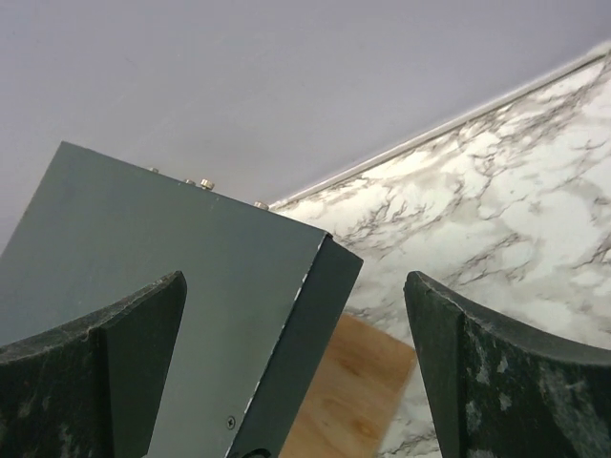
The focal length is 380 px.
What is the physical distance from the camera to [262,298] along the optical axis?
0.609 ft

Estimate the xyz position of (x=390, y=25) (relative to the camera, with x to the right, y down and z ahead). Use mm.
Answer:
(98, -245, 440)

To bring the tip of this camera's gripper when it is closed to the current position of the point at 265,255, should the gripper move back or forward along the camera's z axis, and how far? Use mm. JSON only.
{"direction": "forward", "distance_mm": 45}

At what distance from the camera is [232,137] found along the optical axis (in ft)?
1.888

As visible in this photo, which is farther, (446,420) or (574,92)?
(574,92)

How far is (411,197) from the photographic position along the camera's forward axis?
53.3 centimetres

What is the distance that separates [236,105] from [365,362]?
0.385 m

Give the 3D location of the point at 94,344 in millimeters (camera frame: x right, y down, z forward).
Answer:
(-51, 27, 88)

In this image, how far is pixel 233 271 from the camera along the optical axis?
0.204m

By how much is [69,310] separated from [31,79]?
0.347 metres

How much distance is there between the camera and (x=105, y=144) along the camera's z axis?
573 millimetres

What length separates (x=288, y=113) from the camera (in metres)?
0.540

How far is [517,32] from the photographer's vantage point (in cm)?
45.2

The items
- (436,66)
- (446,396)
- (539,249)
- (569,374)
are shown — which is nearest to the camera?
(569,374)

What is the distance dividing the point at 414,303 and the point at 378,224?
1.371 ft

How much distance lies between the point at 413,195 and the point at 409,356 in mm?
223

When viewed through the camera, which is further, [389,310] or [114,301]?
[389,310]

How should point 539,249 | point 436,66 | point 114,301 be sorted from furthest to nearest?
point 436,66, point 539,249, point 114,301

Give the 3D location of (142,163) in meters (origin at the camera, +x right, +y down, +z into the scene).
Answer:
(-0.273, -0.112, 0.613)

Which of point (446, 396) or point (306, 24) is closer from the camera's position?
point (446, 396)

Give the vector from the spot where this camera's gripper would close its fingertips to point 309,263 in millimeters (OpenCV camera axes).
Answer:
(6, -4, 27)

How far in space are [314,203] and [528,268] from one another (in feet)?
1.114

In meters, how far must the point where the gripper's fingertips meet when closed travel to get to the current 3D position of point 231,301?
0.062

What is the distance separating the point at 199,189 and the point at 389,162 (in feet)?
1.295

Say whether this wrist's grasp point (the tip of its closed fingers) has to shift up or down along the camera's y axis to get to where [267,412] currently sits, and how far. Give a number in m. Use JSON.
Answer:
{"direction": "down", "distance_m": 0.069}

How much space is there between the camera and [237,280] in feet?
0.655

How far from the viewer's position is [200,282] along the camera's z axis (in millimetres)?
216
